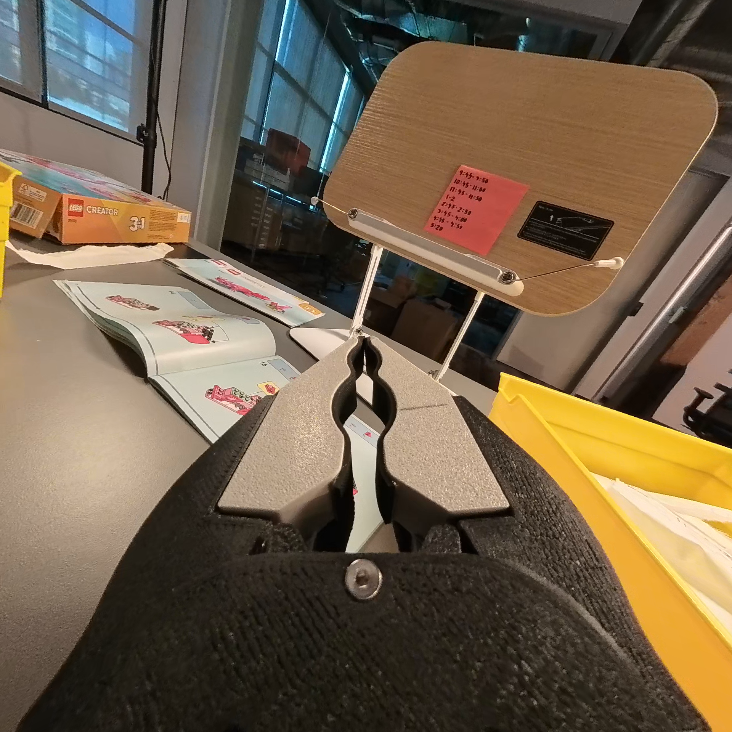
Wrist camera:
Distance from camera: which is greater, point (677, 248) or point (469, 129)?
Point (677, 248)

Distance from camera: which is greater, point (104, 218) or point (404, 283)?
Point (404, 283)

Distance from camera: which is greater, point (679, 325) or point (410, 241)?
Point (679, 325)

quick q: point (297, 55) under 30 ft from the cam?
Yes

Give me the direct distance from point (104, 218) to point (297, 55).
Approximately 16.4 ft

